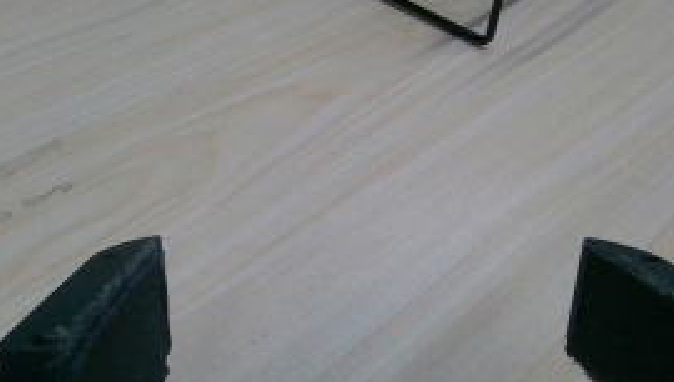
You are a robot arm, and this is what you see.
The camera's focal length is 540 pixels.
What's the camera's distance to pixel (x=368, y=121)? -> Looks like 9.1 in.
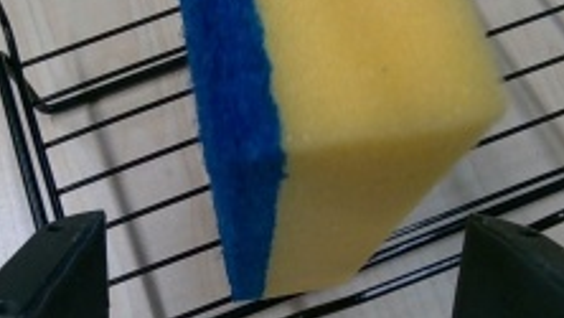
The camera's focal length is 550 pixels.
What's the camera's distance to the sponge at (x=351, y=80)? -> Looks like 2.6 in.
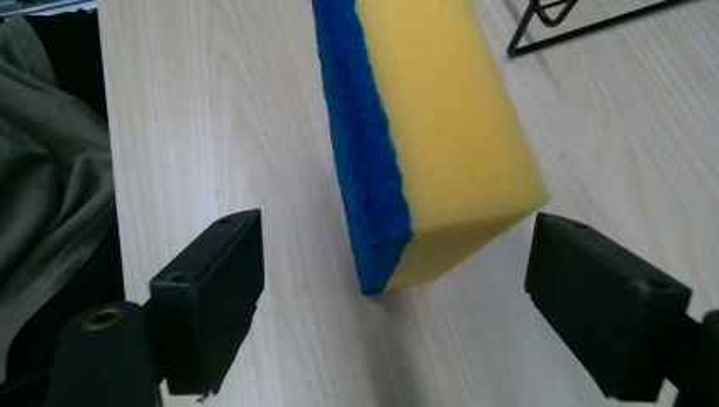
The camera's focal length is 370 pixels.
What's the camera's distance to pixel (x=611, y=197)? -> Looks like 7.1 in.
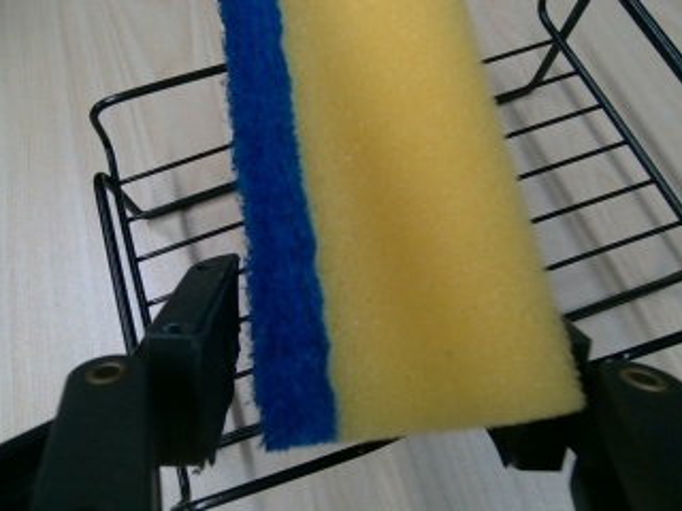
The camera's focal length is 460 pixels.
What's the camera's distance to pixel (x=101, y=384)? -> Looks like 2.4 in.
